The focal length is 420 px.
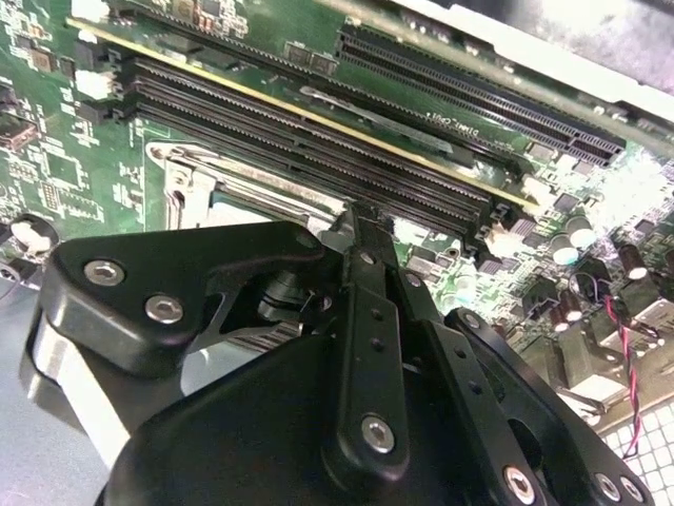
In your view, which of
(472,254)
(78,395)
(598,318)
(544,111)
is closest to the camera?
(78,395)

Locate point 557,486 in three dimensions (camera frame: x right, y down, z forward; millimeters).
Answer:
(44, 47, 82)

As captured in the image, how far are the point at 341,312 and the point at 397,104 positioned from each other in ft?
0.253

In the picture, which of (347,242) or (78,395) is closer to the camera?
(78,395)

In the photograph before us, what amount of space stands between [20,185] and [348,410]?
0.210m

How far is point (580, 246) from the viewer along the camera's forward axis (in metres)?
0.145

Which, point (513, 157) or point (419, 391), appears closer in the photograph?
point (419, 391)

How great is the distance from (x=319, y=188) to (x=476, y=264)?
0.065 metres

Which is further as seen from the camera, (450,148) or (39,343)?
(450,148)

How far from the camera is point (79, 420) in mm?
75

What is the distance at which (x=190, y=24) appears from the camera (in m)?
0.133

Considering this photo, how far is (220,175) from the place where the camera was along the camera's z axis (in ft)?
0.541

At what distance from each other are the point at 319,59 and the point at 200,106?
0.047m

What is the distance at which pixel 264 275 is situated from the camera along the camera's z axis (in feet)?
0.350

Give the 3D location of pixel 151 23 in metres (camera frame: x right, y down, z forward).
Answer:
(-0.056, -0.069, 0.125)

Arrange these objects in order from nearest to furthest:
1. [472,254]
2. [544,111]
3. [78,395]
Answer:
[78,395]
[544,111]
[472,254]

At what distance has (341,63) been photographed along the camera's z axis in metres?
0.131

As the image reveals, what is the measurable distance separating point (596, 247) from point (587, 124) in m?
0.055

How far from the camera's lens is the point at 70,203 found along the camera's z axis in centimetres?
19.9

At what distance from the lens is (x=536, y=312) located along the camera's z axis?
170mm

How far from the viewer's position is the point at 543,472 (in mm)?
87

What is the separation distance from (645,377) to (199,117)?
0.196 metres

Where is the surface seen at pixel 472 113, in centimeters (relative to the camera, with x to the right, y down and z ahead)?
(4.4, -4.4, 13.3)
